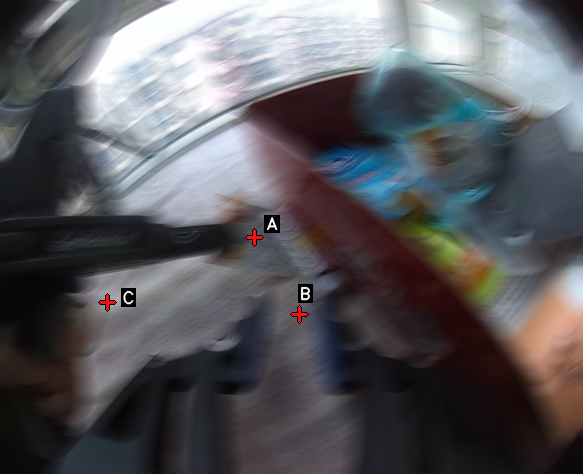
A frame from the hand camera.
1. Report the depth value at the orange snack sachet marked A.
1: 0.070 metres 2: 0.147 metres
2
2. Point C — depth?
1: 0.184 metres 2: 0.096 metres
1
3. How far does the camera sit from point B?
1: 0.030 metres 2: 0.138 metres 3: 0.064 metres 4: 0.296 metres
2
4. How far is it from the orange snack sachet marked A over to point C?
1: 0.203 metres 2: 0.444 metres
1
